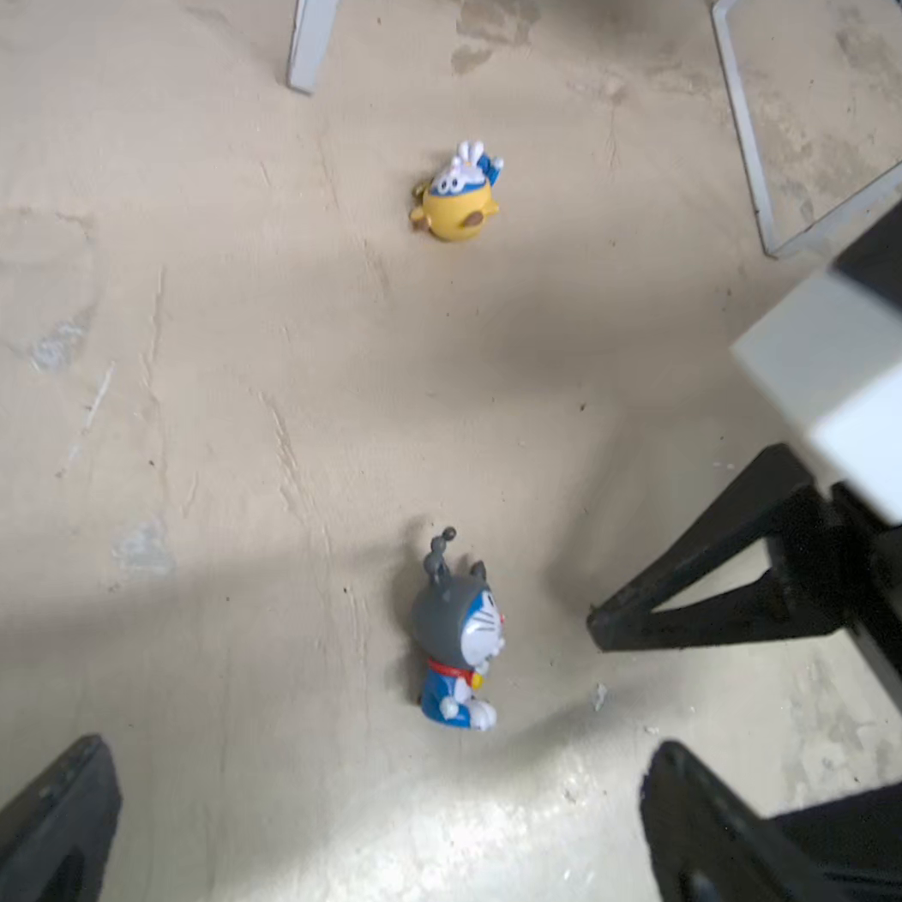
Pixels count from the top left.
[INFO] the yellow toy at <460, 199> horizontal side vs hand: right
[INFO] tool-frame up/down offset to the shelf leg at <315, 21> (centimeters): up 13
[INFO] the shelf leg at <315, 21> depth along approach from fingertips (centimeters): 21
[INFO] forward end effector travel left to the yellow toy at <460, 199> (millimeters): 192
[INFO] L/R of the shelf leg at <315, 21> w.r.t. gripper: left
